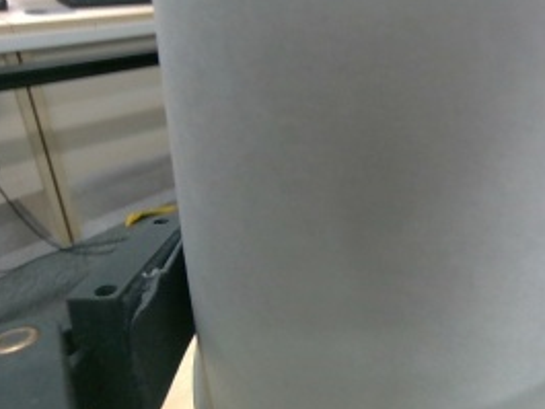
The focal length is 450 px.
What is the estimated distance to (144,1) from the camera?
1619 mm

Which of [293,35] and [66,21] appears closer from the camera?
[293,35]

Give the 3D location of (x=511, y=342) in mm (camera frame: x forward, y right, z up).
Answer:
(54, 31, -18)

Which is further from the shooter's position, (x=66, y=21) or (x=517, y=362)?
(x=66, y=21)

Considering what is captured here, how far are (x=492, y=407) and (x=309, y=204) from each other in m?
0.040

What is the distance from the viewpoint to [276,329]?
2.35 inches

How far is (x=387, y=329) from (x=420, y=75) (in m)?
0.031

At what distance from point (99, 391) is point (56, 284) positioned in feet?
5.250

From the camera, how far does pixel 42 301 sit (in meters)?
1.449

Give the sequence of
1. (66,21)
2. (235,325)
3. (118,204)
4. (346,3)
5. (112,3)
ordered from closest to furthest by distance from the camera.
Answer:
(346,3) < (235,325) < (66,21) < (112,3) < (118,204)

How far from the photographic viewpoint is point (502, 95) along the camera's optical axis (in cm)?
4.0

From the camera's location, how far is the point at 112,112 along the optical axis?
1.571m

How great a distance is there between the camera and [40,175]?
1.481m

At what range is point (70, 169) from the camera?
61.21 inches

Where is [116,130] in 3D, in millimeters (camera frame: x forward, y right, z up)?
(1613, -531, 256)

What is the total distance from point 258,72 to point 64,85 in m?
1.544

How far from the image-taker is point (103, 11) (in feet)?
4.839

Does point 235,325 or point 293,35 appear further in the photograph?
point 235,325

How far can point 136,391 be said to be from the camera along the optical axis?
6.5cm

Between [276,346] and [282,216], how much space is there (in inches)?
0.79

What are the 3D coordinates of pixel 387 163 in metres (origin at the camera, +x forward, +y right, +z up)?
(0.045, 0.012, 0.004)

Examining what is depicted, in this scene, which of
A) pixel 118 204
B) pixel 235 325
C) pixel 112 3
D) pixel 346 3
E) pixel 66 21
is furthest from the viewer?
pixel 118 204
